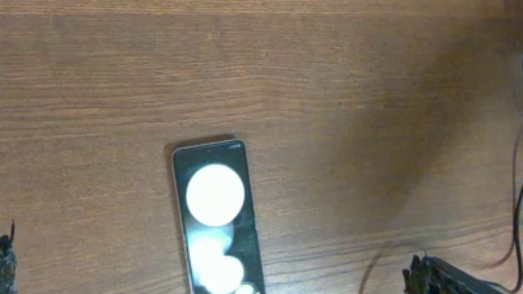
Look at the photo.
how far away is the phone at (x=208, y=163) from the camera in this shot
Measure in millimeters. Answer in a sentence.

The depth of the phone is 391 mm.

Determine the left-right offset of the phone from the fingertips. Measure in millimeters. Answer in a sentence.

The lateral shift required before the jaws line up with the phone is 10 mm to the left.

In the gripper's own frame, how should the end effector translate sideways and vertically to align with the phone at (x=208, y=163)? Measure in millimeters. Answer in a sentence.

The sideways and vertical offset from the gripper's axis to the phone at (x=208, y=163) is 10 mm to the left and 131 mm down.

